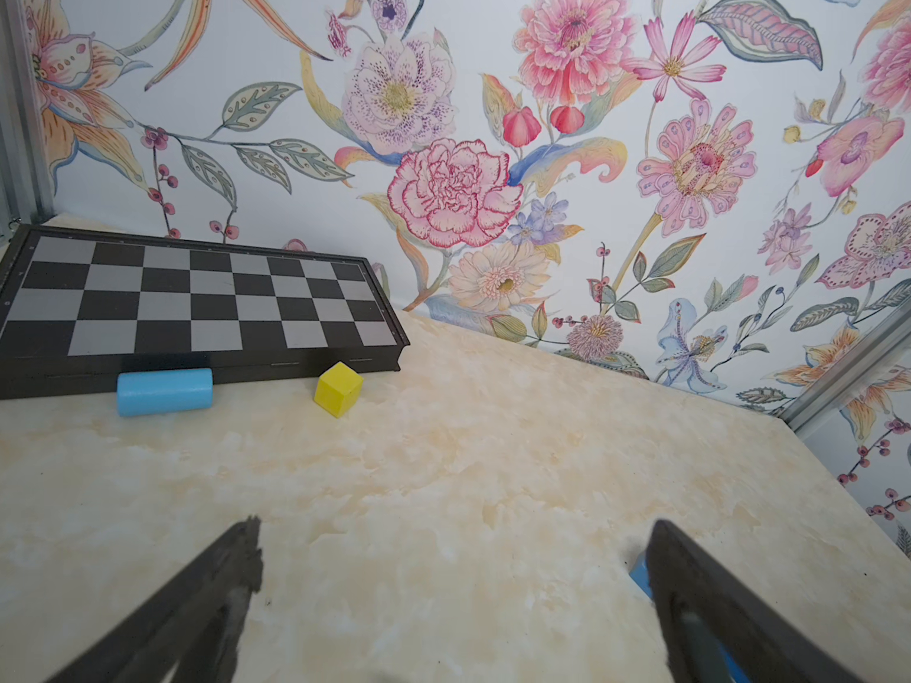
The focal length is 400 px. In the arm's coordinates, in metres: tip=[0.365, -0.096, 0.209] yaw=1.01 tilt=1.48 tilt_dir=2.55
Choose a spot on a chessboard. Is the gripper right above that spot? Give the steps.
Chessboard: pixel (95, 305)
Spot straight below the gripper: below the image
Offset right in the image ≈ -0.235 m
Offset up in the image ≈ 0.211 m
Image right, in the arm's axes = (cos(yaw), sin(yaw)) = (cos(1.01), sin(1.01)) = (0.532, 0.847)
Image up, in the arm's axes = (-sin(yaw), cos(yaw)) = (-0.847, 0.532)
Move = offset right × image right + offset up × image up = -0.235 × (0.532, 0.847) + 0.211 × (-0.847, 0.532) = (-0.304, -0.087) m
Target = tip + move = (0.365, -0.096) + (-0.304, -0.087) = (0.061, -0.183) m
Length of the move = √((-0.304)² + (-0.087)²) = 0.316 m
Lined up (within 0.02 m)? 0.316 ≥ 0.02, so no
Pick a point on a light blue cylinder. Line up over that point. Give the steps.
Light blue cylinder: pixel (154, 391)
Spot straight below the gripper: below the image
Offset right in the image ≈ -0.163 m
Offset up in the image ≈ 0.162 m
Image right, in the arm's axes = (cos(yaw), sin(yaw)) = (cos(1.01), sin(1.01)) = (0.532, 0.847)
Image up, in the arm's axes = (-sin(yaw), cos(yaw)) = (-0.847, 0.532)
Move = offset right × image right + offset up × image up = -0.163 × (0.532, 0.847) + 0.162 × (-0.847, 0.532) = (-0.224, -0.052) m
Target = tip + move = (0.365, -0.096) + (-0.224, -0.052) = (0.141, -0.148) m
Length of the move = √((-0.224)² + (-0.052)²) = 0.230 m
Already lined up (within 0.02 m)? 0.230 ≥ 0.02, so no
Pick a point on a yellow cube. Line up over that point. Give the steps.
Yellow cube: pixel (339, 384)
Spot straight below the gripper: below the image
Offset right in the image ≈ -0.044 m
Offset up in the image ≈ 0.215 m
Image right, in the arm's axes = (cos(yaw), sin(yaw)) = (cos(1.01), sin(1.01)) = (0.532, 0.847)
Image up, in the arm's axes = (-sin(yaw), cos(yaw)) = (-0.847, 0.532)
Move = offset right × image right + offset up × image up = -0.044 × (0.532, 0.847) + 0.215 × (-0.847, 0.532) = (-0.206, 0.077) m
Target = tip + move = (0.365, -0.096) + (-0.206, 0.077) = (0.159, -0.019) m
Length of the move = √((-0.206)² + 0.077²) = 0.220 m
Already lined up (within 0.02 m)? 0.220 ≥ 0.02, so no
